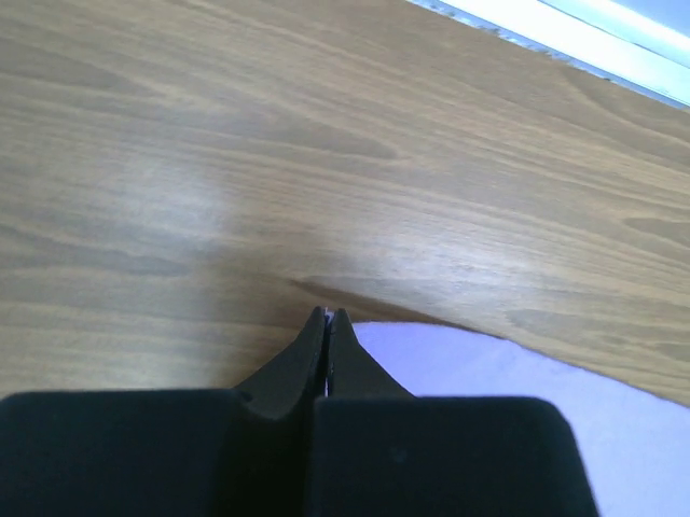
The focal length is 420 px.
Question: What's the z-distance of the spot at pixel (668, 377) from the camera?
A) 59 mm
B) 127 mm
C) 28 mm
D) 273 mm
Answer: D) 273 mm

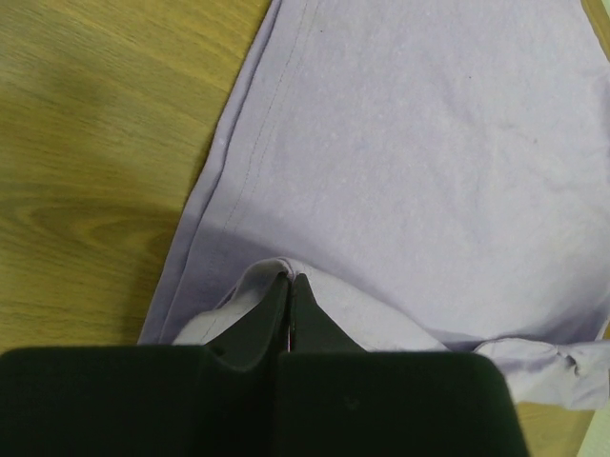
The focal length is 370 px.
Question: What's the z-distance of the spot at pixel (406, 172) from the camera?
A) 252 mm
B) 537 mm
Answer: A) 252 mm

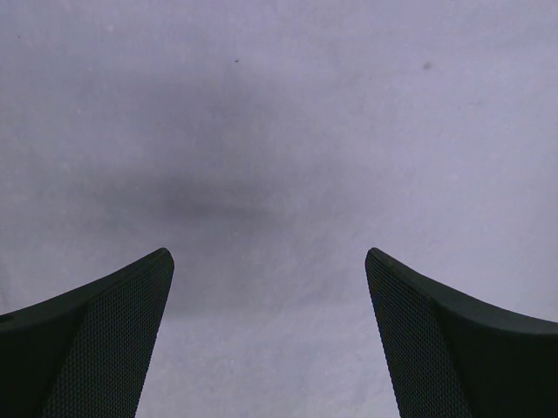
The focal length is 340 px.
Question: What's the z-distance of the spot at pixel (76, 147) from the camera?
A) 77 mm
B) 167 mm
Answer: B) 167 mm

